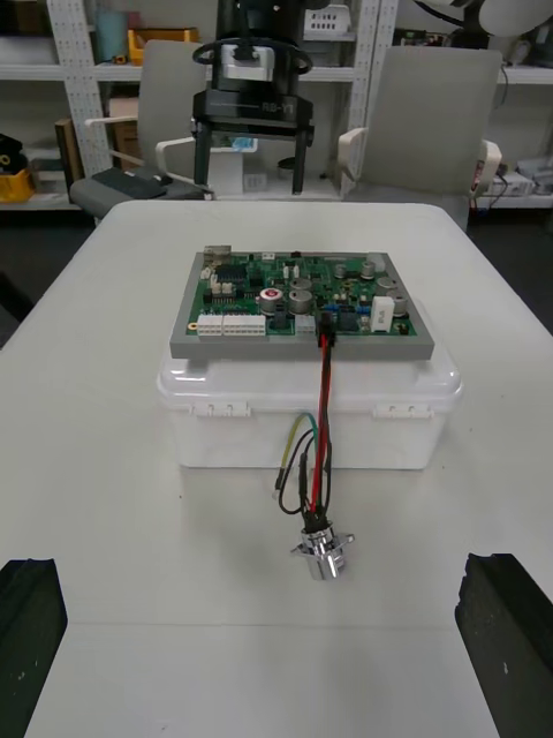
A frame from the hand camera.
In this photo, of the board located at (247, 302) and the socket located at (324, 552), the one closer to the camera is the socket.
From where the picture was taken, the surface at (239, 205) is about 100.3 centimetres away.
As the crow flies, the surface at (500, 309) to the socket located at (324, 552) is 51.9 centimetres.
